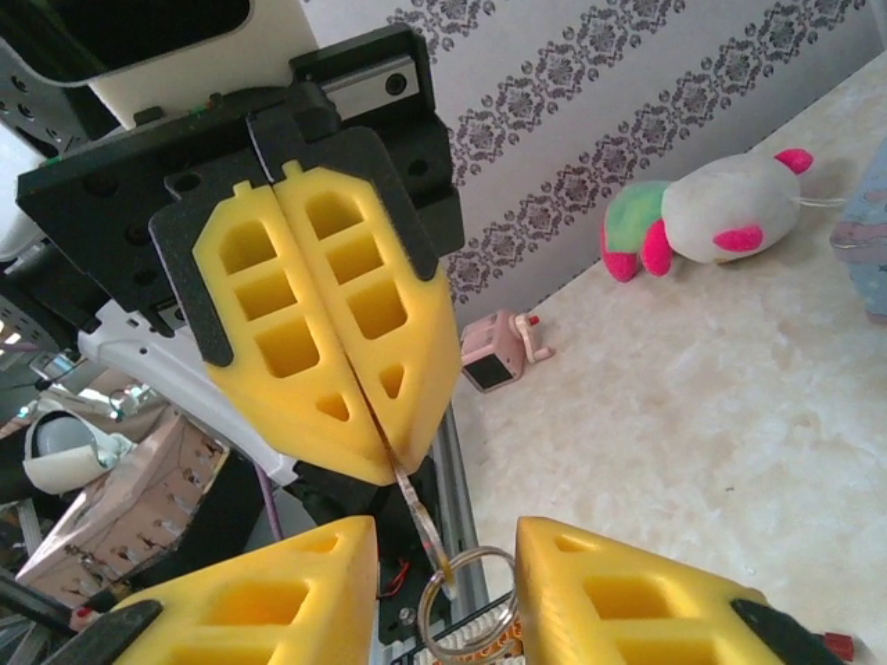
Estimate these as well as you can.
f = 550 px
**Question:** Please estimate the real-world length of the plush toy at column 735, row 207, taking its longest visible dimension. (Unit: cm) Digits only.
**Answer:** 18.6

